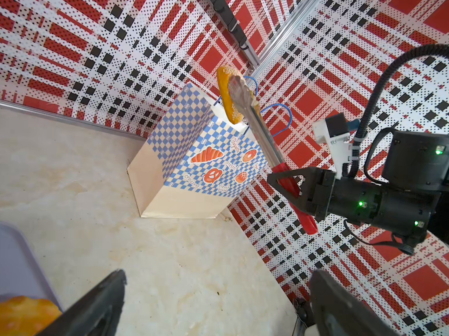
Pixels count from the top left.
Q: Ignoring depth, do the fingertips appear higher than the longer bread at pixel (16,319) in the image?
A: yes
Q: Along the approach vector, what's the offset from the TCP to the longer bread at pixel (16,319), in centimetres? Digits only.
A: 6.0
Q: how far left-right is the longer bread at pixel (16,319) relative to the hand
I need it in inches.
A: left: 8.3
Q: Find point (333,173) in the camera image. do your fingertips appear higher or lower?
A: lower
